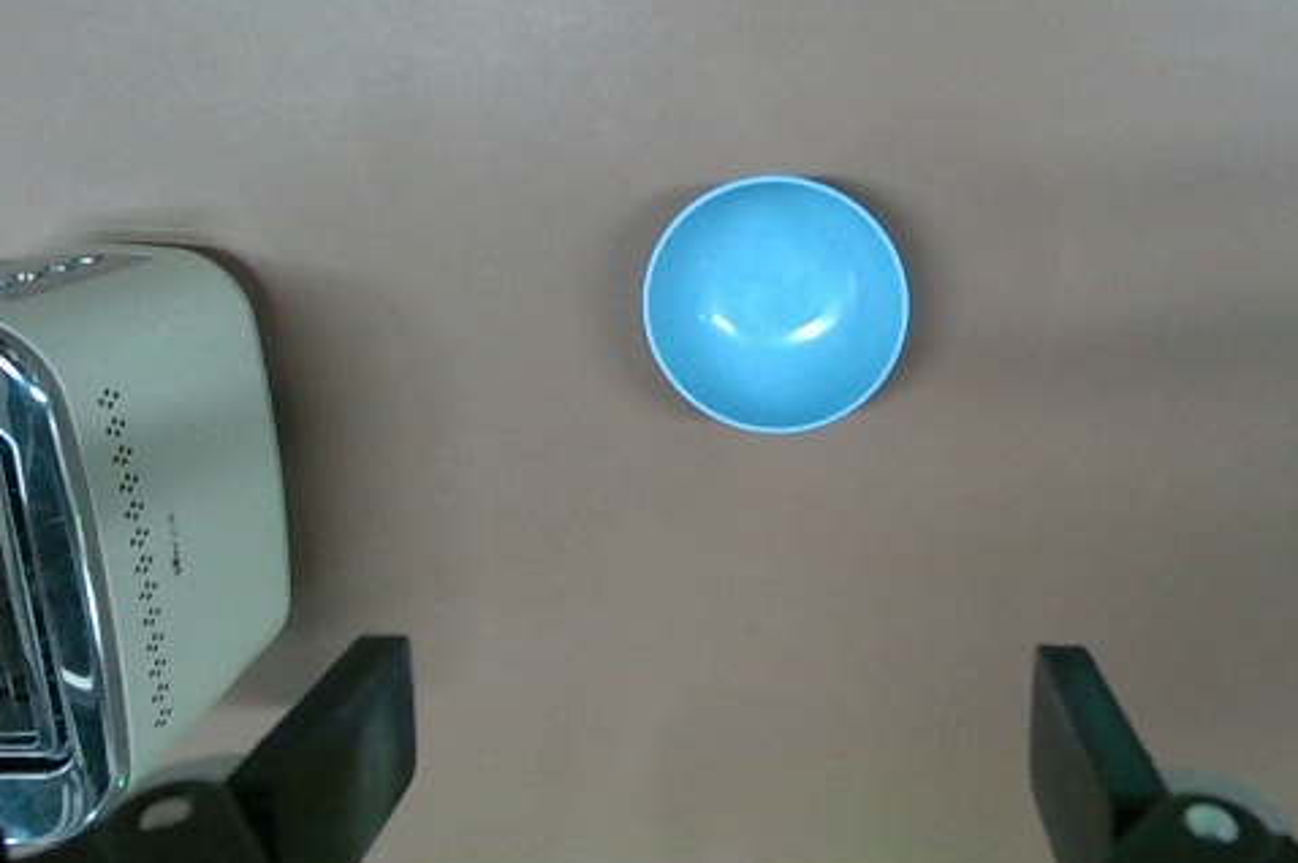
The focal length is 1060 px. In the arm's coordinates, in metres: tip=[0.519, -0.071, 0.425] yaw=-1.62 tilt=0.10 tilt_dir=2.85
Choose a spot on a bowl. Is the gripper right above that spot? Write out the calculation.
Bowl: pixel (772, 286)
Where the gripper would land: (790, 276)
Offset right in the picture ≈ -0.011 m
Offset up in the picture ≈ -0.006 m
Picture right, in the arm's axes = (cos(yaw), sin(yaw)) = (cos(-1.62), sin(-1.62)) = (-0.049, -0.999)
Picture up, in the arm's axes = (-sin(yaw), cos(yaw)) = (0.999, -0.049)
Move = offset right × picture right + offset up × picture up = -0.011 × (-0.049, -0.999) + (-0.006) × (0.999, -0.049) = (-0.005, 0.011) m
Target = tip + move = (0.519, -0.071) + (-0.005, 0.011) = (0.514, -0.060) m
Length of the move = √((-0.005)² + 0.011²) = 0.012 m
Lined up (within 0.02 m)? 0.012 < 0.02, so yes
